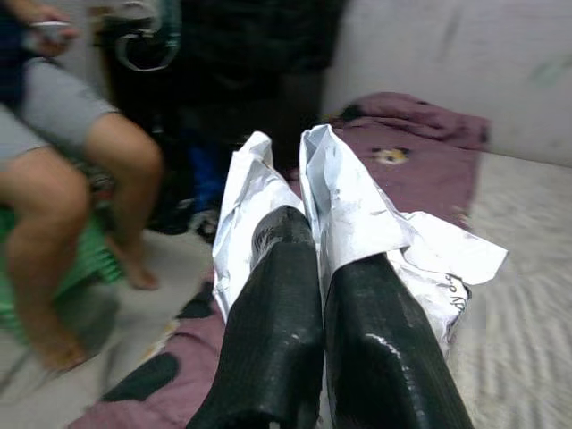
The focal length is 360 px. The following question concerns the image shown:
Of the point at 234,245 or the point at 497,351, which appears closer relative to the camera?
the point at 234,245

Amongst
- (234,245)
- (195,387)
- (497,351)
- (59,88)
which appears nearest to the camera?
(234,245)

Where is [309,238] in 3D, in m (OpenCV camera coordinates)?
(0.005, 0.006, 0.078)

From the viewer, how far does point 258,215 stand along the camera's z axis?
10.8 centimetres

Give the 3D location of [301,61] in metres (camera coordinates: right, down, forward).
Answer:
(0.043, -0.399, 0.975)

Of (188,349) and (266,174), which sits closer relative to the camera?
(266,174)

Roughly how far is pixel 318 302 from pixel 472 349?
61.1 cm

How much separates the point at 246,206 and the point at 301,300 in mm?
58

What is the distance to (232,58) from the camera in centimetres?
98.5

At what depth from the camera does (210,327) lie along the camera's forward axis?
1.819ft

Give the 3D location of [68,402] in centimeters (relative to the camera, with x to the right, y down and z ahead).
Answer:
(-50.8, 45.0, 85.4)

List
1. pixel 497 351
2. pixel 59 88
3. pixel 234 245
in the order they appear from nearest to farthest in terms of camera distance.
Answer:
pixel 234 245 < pixel 497 351 < pixel 59 88

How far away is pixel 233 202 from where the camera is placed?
0.371 feet

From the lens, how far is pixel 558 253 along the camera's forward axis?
77.8 cm

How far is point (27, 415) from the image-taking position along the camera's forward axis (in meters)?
0.84

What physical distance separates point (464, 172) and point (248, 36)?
2.249 ft

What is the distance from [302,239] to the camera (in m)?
0.07

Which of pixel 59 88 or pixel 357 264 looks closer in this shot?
pixel 357 264

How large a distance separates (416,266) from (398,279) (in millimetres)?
35

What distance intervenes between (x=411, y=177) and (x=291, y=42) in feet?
1.54

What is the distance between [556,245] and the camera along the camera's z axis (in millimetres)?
802

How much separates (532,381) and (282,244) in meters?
0.62

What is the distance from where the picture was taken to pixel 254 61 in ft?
3.18
